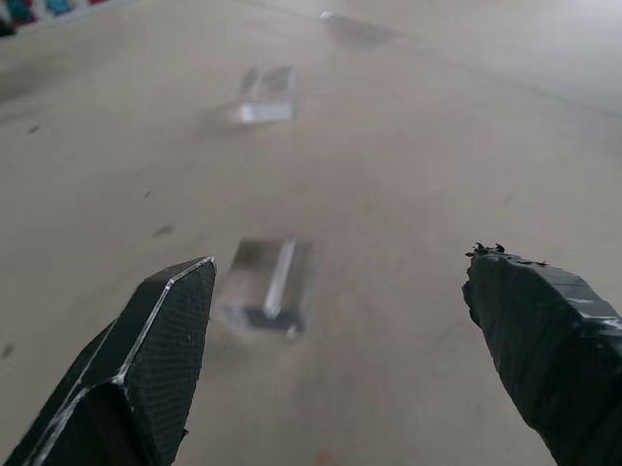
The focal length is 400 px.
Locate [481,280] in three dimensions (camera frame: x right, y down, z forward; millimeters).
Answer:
(41, 11, 97)

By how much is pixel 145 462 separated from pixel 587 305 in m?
0.079

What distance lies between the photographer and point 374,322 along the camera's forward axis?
0.136m

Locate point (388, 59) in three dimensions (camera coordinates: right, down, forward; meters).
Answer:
(0.057, -0.130, 0.302)

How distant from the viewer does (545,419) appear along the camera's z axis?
7.2 centimetres

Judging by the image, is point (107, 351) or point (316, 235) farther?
point (316, 235)

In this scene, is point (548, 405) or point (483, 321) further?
point (483, 321)

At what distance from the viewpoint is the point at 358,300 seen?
14.5 cm

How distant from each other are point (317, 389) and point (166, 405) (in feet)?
0.194

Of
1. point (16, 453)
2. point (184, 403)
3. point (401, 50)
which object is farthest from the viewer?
point (401, 50)

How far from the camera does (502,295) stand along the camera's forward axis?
0.086 metres

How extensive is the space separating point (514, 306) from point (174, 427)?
69 mm

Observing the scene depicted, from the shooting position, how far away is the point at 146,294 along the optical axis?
0.076 m

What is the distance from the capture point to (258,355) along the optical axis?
132 millimetres

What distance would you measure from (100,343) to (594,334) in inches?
3.13

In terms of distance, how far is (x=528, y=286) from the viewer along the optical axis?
0.078m

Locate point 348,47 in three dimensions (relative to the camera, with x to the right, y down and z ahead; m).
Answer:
(0.029, -0.147, 0.321)

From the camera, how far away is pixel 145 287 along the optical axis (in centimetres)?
8.0

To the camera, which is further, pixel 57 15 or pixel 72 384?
pixel 57 15

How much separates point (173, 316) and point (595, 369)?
71mm

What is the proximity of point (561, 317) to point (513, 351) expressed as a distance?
0.015 metres

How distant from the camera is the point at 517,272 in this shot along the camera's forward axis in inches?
3.24

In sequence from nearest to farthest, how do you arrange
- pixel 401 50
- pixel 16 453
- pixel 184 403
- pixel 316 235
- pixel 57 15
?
pixel 16 453
pixel 184 403
pixel 316 235
pixel 401 50
pixel 57 15
